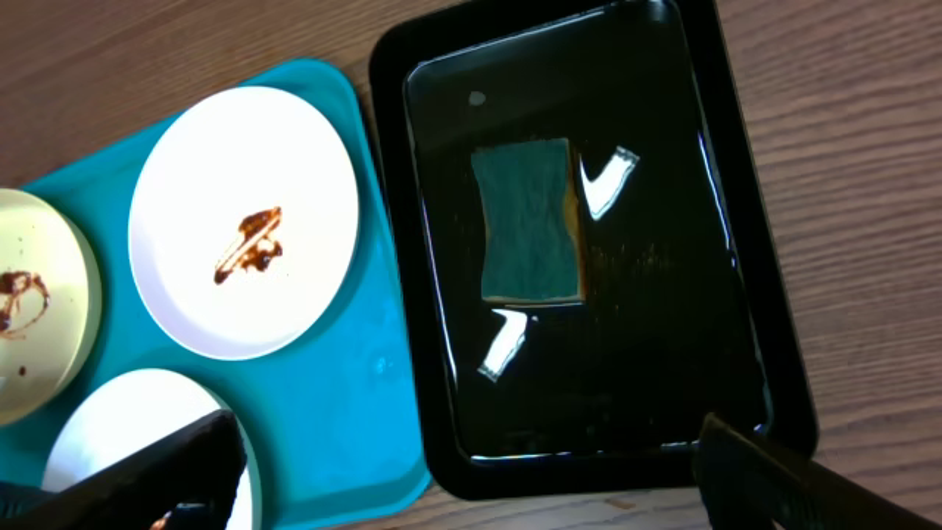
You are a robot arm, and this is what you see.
With x increasing rightward, is the step dx from the blue tray at (321, 396) to the image centre positive?
Answer: yes
Where, right or left, would the blue tray at (321, 396) be in a top-bottom flipped copy of the picture?
Answer: left
